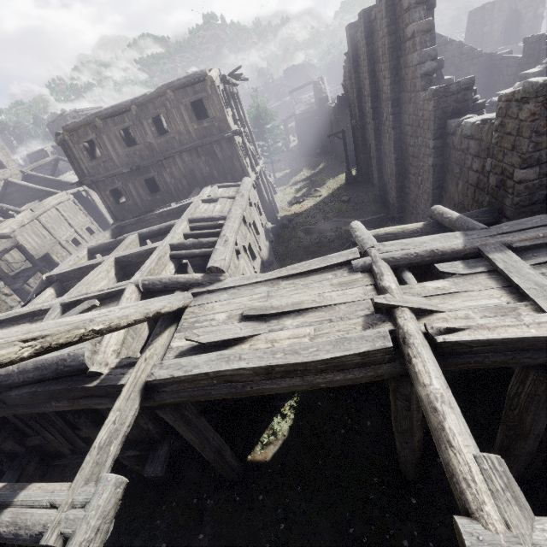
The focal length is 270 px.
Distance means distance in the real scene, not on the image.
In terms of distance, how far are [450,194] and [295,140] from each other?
43150mm

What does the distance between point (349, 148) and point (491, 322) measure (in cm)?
2952

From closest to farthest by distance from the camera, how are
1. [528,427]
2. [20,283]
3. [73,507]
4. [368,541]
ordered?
[73,507], [528,427], [368,541], [20,283]

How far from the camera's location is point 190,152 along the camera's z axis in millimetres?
15586

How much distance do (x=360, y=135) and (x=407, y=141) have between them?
10.3 meters

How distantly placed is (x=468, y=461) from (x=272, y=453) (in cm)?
717

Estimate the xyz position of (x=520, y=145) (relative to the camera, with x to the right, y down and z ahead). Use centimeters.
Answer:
(562, -290, 621)

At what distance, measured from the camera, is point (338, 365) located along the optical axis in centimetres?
437

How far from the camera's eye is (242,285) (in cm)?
673

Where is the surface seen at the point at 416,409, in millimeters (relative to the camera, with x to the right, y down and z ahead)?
(2619, 2494, 5004)

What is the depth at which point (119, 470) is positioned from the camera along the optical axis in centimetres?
929

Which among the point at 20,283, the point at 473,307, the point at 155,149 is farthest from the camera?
the point at 20,283

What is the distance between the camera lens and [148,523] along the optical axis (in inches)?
311

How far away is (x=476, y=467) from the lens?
2.71m

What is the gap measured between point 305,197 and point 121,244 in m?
19.4

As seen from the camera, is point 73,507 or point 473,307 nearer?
point 73,507

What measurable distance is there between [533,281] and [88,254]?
13987mm

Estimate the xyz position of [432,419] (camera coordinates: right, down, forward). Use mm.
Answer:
(1883, 1731, 3248)

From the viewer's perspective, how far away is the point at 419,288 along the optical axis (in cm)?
510

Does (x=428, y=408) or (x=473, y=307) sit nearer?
(x=428, y=408)

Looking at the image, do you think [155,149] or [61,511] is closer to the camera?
[61,511]

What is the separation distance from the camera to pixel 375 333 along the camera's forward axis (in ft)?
14.3

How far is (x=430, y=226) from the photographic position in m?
7.89
